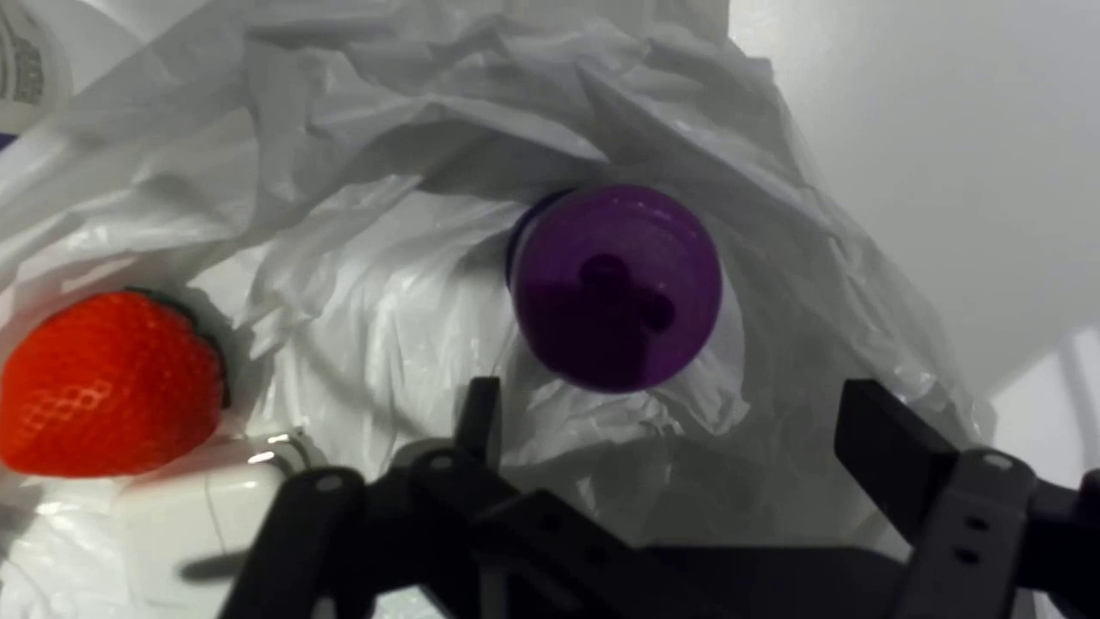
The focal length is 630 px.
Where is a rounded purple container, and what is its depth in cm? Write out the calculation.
Position in the image: (613, 256)
Edge pixels: (513, 302), (721, 275)
Size in the image = √((721 − 513)² + (302 − 275)²) = 210 px
Actual size ≈ 4.3 cm
Distance = focal length × actual size ÷ size in the image = 630 × 4.3 ÷ 210 = 12.9 cm
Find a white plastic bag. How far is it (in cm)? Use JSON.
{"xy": [292, 174], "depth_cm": 14.1}
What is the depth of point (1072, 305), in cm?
20.6
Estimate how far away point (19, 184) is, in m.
0.12
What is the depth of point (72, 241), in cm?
13.2
